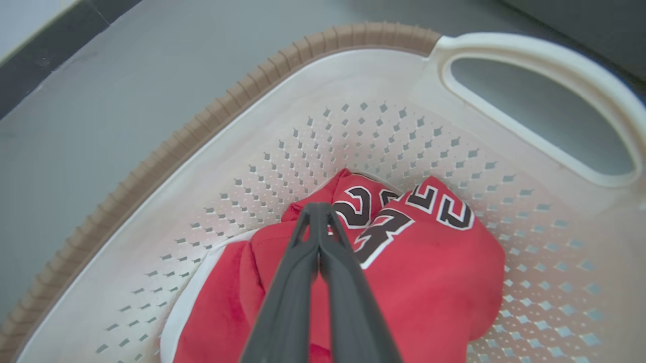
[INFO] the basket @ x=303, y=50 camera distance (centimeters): 12.0
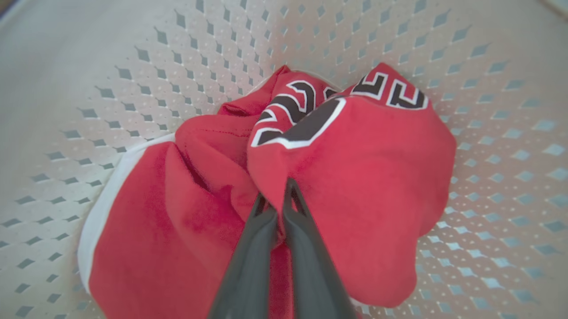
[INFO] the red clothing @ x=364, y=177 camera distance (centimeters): 12.0
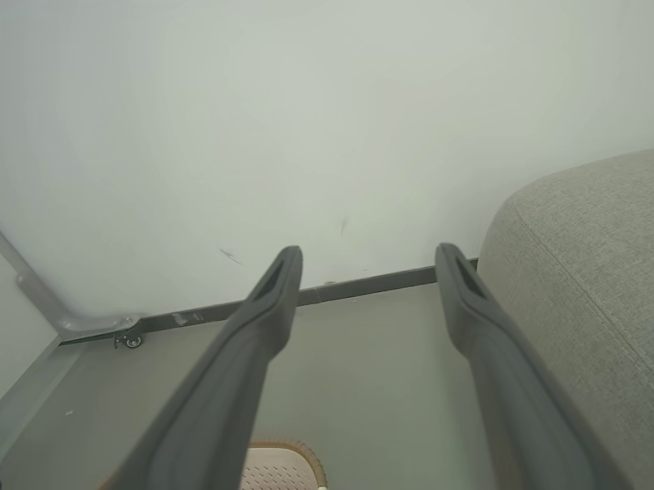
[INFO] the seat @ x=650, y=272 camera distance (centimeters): 21.7
